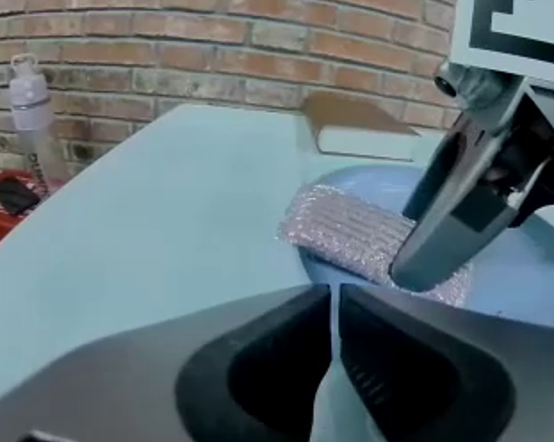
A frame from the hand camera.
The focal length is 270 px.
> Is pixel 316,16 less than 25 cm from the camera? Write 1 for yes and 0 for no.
0
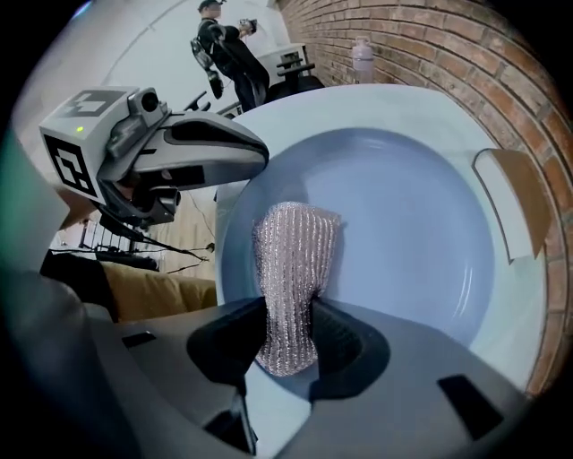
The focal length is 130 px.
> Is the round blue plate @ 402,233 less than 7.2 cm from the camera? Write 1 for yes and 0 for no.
0
